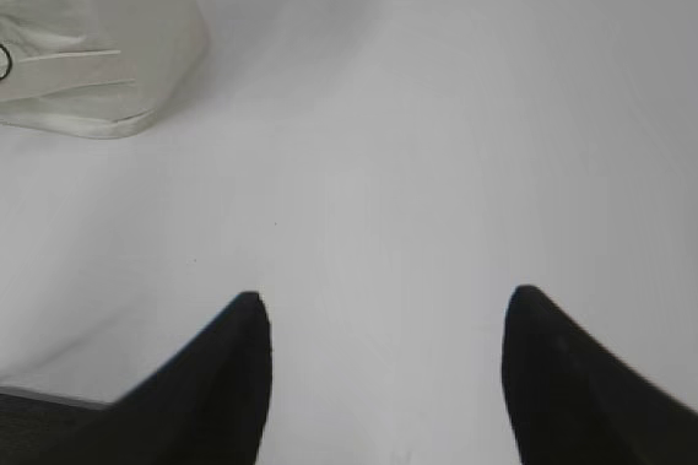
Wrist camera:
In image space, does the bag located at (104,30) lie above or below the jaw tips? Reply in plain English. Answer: The bag located at (104,30) appears above the jaw tips in the frame.
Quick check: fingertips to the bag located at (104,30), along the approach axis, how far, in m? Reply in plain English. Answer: Counting only the direction the gripper points, the bag located at (104,30) is ahead of the jaw tips by 0.244m.
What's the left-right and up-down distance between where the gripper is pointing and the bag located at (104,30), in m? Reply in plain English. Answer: To face the bag located at (104,30) head-on, the hand should translate 0.149m to the left and 0.028m up.
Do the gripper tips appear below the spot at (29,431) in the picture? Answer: No.
